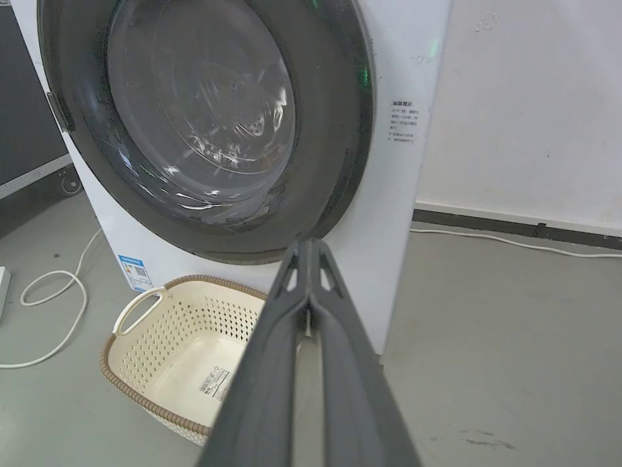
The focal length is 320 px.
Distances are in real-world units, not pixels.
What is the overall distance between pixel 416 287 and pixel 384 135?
52.5cm

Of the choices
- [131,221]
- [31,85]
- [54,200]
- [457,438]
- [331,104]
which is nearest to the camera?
[331,104]

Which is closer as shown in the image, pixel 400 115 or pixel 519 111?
pixel 400 115

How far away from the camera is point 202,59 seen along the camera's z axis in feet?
1.397

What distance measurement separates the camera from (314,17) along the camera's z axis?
30.2 centimetres

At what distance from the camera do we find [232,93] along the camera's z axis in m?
0.441

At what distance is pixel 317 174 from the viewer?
0.388m

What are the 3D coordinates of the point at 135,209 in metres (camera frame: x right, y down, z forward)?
(-0.304, -0.042, 0.535)

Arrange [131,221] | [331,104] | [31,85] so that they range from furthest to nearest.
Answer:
[31,85], [131,221], [331,104]

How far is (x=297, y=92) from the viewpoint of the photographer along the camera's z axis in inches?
13.97

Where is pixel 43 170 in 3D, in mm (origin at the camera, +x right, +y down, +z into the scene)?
(-957, -224, 1074)

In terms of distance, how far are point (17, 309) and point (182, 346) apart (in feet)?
1.617

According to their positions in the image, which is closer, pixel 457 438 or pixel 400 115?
pixel 400 115

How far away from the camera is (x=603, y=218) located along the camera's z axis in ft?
2.846

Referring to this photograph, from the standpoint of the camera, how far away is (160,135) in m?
0.519

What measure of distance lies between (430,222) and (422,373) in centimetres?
52.2

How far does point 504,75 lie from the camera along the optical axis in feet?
2.465

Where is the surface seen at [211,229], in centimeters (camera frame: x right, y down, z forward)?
(-15.8, -0.6, 49.8)

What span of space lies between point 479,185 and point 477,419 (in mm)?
615

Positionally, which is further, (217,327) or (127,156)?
(217,327)

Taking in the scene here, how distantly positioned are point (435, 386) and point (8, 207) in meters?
1.621

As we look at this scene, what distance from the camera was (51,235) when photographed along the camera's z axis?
40.39 inches

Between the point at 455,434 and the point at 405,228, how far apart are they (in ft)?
1.220
